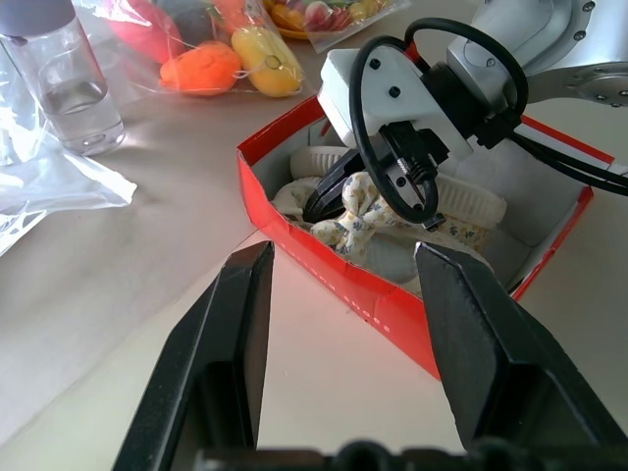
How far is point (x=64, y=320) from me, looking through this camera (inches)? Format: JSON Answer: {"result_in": 10.4}
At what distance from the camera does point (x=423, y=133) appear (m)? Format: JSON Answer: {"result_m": 0.201}
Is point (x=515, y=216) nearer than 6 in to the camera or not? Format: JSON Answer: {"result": false}
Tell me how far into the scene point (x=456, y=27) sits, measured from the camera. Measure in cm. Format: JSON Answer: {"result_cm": 19.5}
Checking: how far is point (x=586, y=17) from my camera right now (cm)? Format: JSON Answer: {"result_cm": 18.1}
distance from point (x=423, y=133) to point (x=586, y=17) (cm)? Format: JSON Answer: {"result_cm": 9.0}
